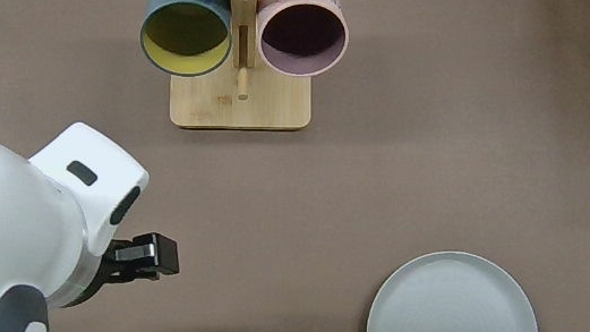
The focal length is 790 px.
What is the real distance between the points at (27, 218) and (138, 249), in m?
0.203
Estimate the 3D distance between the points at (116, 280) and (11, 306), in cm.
22.2
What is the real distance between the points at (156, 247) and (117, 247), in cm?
3.1
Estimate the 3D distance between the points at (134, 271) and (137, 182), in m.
0.134
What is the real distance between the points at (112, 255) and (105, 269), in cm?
1.6
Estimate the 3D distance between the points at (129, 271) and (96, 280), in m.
0.072
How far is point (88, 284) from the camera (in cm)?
56.0
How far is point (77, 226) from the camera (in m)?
0.487
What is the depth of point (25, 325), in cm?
41.0
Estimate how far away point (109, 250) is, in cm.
58.2
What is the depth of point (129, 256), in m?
0.607
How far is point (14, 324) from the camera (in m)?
0.405
